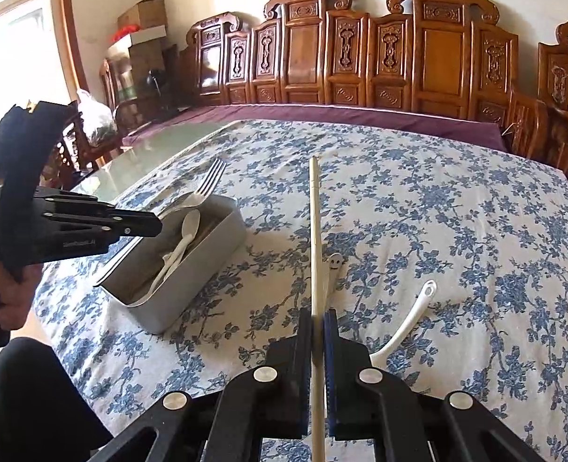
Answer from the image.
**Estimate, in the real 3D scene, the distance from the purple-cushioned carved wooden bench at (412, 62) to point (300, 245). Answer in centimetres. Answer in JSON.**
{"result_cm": 117.2}

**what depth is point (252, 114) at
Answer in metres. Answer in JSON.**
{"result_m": 1.392}

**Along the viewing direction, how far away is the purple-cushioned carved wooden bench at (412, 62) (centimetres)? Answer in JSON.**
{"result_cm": 105.7}

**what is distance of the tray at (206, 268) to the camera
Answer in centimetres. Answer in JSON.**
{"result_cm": 35.1}

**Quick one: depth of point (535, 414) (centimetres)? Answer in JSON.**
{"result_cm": 14.5}

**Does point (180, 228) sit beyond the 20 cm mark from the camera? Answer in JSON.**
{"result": true}

